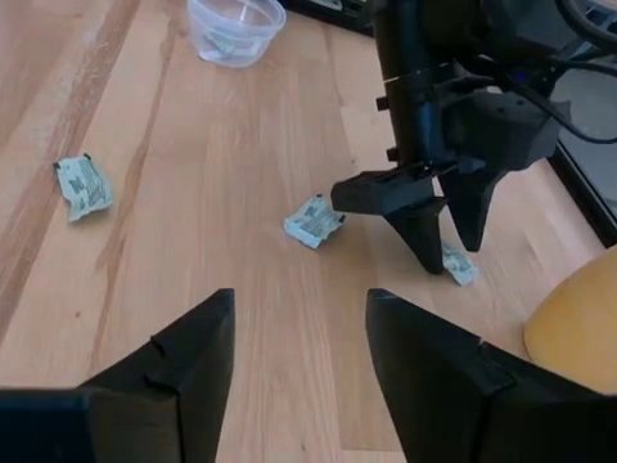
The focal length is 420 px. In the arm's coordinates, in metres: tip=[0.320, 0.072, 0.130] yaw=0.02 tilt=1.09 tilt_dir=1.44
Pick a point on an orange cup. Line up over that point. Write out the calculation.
Orange cup: pixel (595, 333)
Spot straight below the gripper: (205, 442)
Offset right in the image ≈ 0.239 m
Offset up in the image ≈ 0.068 m
Image right, in the arm's axes = (cos(yaw), sin(yaw)) = (cos(0.02), sin(0.02)) = (1.000, 0.020)
Image up, in the arm's axes = (-sin(yaw), cos(yaw)) = (-0.020, 1.000)
Move = offset right * image right + offset up * image up = 0.239 * (1.000, 0.020) + 0.068 * (-0.020, 1.000) = (0.238, 0.073) m
Target = tip + move = (0.320, 0.072) + (0.238, 0.073) = (0.558, 0.145) m
Length of the move = sqrt(0.238^2 + 0.073^2) = 0.249 m
Lined up before moving (within 0.02 m)? 0.249 >= 0.02, so no
